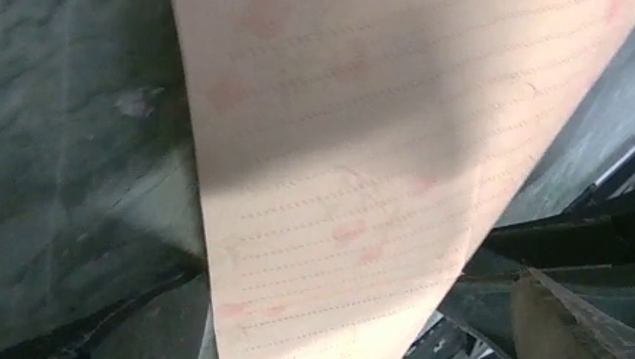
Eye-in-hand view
The camera is separated from the point at <297, 261> by 17 centimetres.
Between the point at <558, 245> and the point at <340, 292>, the distance is 11 centimetres.
The scene depth at the point at <225, 165> is 14 centimetres.
The point at <146, 349> appears at a camera distance of 12 centimetres.
